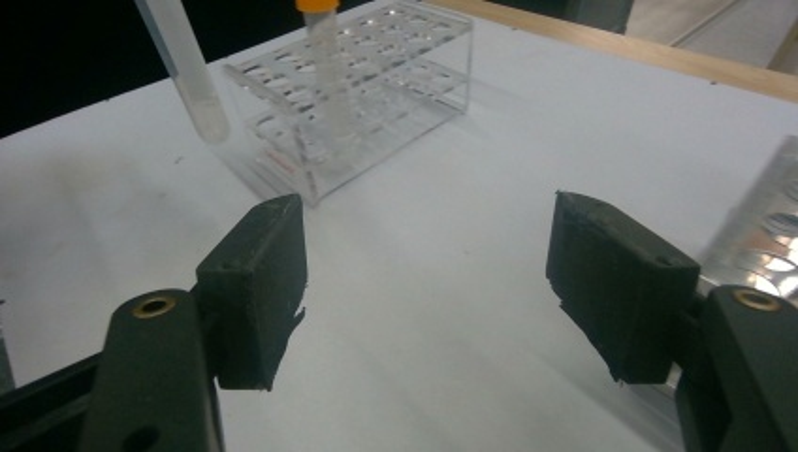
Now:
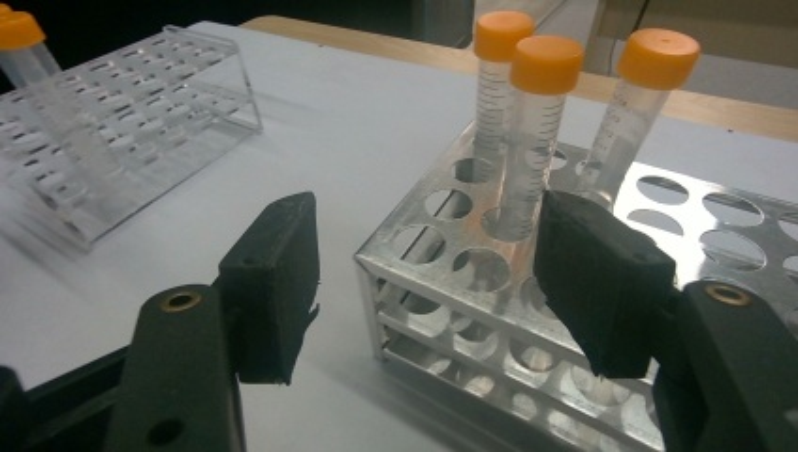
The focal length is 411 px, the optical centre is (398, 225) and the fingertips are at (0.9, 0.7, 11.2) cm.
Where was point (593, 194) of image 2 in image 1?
out of view
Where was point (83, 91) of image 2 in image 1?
[333, 55]
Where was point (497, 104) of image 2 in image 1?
out of view
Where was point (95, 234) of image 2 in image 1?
[322, 191]
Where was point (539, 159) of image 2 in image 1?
out of view
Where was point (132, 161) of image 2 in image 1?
[362, 127]
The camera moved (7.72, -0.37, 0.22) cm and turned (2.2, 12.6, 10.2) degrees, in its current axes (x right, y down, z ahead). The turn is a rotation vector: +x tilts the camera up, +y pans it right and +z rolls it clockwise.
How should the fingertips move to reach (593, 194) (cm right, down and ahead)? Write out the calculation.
In image 1: out of view, so can't triangulate
Estimated depth: about 15.7 cm
Right of the camera = (x - centre x) * depth / focal length = (593 - 398) * 15.7 / 411 = 7.4 cm
Down from the camera = (y - centre y) * depth / focal length = (194 - 225) * 15.7 / 411 = -1.2 cm
Offset = (right, down, depth) - fingertips = (7.4, -1.2, 15.7) - (0.9, 0.7, 11.2) = (6.5, -1.9, 4.5) cm
Would the fingertips close on that exact spot? no
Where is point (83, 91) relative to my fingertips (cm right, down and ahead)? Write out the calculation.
In image 1: (333, 55)
Lens distortion: small
With the camera's turn undone = (333, 55) rotated by (-2.2, -12.6, -10.2) degrees = (207, 85)
Disparity in x = 207 - 83 = 124 px
Pixels from centre = 207 - 398 = -191 px
Depth = (focal length * move right - pixels from centre * move ahead) / disparity = (411 * 7.72 - (-191) * 0.22) / 124 = (3172.92 - (-42.02)) / 124 = 3214.94 / 124 = 25.9 cm
Right of the camera: about -20.1 cm
Down from the camera: about -8.6 cm
Offset = (right, down, depth) - fingertips = (-20.1, -8.6, 25.9) - (0.9, 0.7, 11.2) = (-21.0, -9.3, 14.7) cm
Would the fingertips close on that exact spot? no
